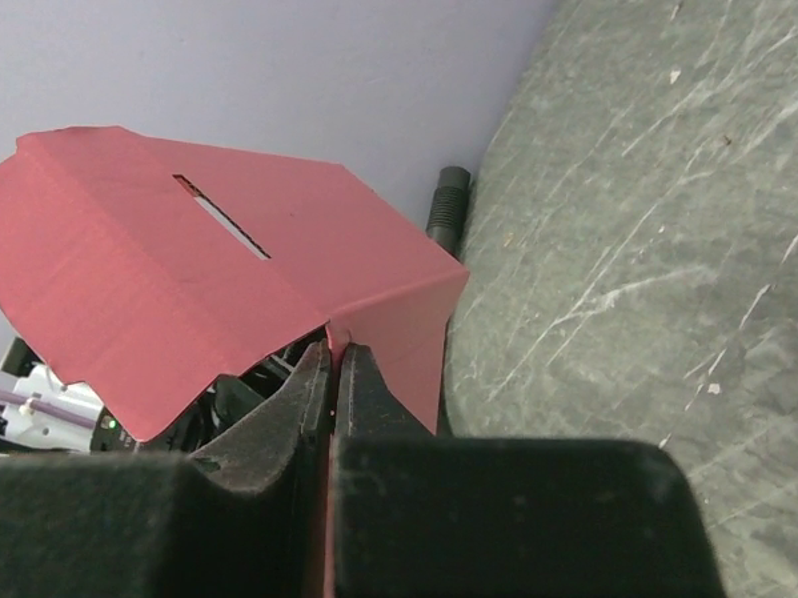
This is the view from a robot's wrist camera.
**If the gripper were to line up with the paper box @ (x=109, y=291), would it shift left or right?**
left

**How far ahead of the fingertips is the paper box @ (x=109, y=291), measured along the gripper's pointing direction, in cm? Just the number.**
0.6

